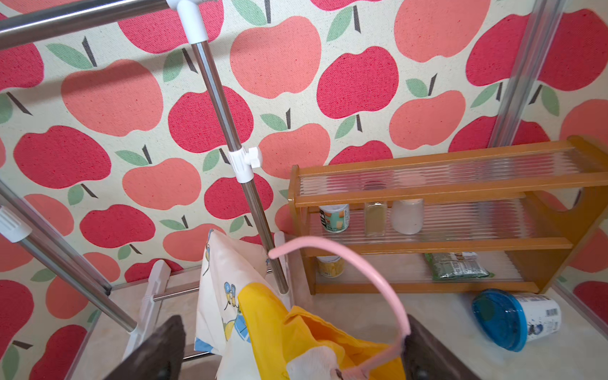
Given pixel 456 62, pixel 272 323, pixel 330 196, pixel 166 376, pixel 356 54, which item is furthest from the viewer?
pixel 456 62

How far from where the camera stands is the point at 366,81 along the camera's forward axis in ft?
1.768

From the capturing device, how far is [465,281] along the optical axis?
1.832ft

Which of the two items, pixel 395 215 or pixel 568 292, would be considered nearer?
pixel 395 215

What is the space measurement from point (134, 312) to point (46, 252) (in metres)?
0.336

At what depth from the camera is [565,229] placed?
17.74 inches

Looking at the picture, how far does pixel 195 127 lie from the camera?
521mm

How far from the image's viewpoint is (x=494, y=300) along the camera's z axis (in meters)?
0.475

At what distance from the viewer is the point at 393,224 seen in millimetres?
499

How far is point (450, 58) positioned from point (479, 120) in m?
0.190

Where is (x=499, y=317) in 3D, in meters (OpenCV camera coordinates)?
(0.368, 0.225, 0.475)

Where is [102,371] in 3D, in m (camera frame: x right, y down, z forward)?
(-0.468, 0.395, 0.534)

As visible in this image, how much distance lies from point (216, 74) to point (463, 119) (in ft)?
2.015

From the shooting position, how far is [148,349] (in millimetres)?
72

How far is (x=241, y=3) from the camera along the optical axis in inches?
16.82

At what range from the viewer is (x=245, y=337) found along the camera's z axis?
21.8 cm

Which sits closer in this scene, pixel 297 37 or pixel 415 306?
pixel 297 37

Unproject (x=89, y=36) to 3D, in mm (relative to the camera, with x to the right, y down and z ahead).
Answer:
(-377, -254, 403)

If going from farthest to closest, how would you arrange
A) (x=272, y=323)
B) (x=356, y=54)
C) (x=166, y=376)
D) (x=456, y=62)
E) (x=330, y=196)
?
(x=456, y=62) → (x=356, y=54) → (x=330, y=196) → (x=272, y=323) → (x=166, y=376)

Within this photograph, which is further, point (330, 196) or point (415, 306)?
point (415, 306)

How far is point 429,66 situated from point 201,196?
0.613 metres

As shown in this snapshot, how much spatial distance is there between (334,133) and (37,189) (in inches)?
27.71

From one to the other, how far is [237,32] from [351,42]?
226 millimetres
